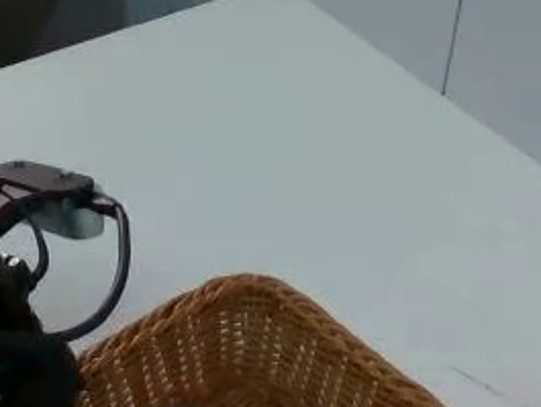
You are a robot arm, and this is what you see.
Compare the depth of pixel (217, 62) and pixel (27, 29); which is closer to the camera? pixel (217, 62)
Find which of pixel (246, 379) and pixel (421, 144) lies farther from the camera. pixel (421, 144)
How much depth separates pixel (401, 338) from pixel (215, 131)? Report lengths in m. Just the number. 0.161
Camera distance of pixel (350, 174)? Report lengths in m. Just the number. 0.930
